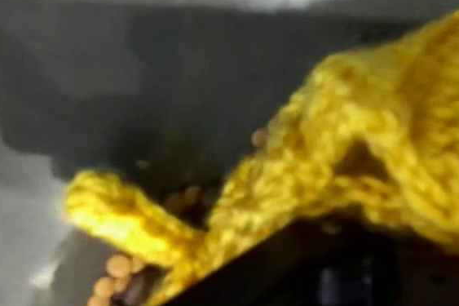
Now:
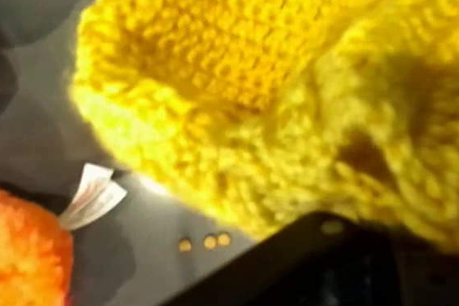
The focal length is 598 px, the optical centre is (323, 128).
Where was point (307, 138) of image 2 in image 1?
moved
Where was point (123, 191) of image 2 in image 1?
out of view
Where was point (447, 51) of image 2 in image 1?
moved
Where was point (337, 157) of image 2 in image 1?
moved
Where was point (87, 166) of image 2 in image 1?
out of view
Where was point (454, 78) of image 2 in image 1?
moved
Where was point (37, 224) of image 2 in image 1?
out of view
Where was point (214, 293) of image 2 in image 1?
on the gripper
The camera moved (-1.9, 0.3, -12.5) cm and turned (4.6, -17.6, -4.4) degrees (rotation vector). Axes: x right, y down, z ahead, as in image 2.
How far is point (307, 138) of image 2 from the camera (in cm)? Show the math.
Match in image 1: it moved, so can't triangulate
Depth by eye ≈ 12.7 cm
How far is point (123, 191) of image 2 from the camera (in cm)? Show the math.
Match in image 1: out of view, so can't triangulate
Depth by eye ≈ 26.7 cm
